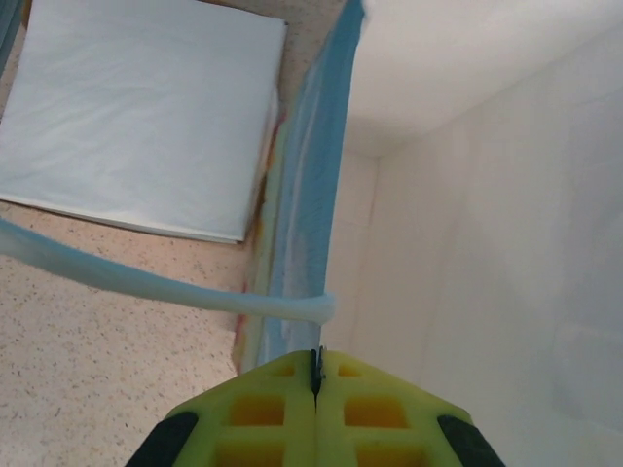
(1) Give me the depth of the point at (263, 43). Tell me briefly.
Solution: The point at (263, 43) appears at a camera distance of 33.3 cm.
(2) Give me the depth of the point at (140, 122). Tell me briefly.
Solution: The point at (140, 122) appears at a camera distance of 30.9 cm.
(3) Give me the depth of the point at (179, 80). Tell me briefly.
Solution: The point at (179, 80) appears at a camera distance of 31.8 cm.
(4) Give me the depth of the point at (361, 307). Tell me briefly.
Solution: The point at (361, 307) appears at a camera distance of 36.8 cm.
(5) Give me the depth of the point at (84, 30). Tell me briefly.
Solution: The point at (84, 30) appears at a camera distance of 30.9 cm.
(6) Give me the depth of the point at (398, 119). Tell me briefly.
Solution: The point at (398, 119) appears at a camera distance of 30.2 cm.
